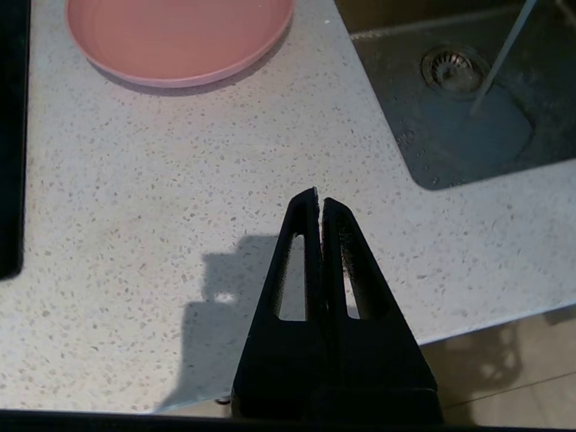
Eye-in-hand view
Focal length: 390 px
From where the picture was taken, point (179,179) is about 292 mm away.
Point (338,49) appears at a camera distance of 352 mm.
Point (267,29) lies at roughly 345 mm from the camera.
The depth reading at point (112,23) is 355 mm.
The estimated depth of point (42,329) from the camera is 246 mm.
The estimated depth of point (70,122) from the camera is 310 mm.
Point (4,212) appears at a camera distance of 274 mm.
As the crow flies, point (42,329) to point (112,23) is 273 mm.
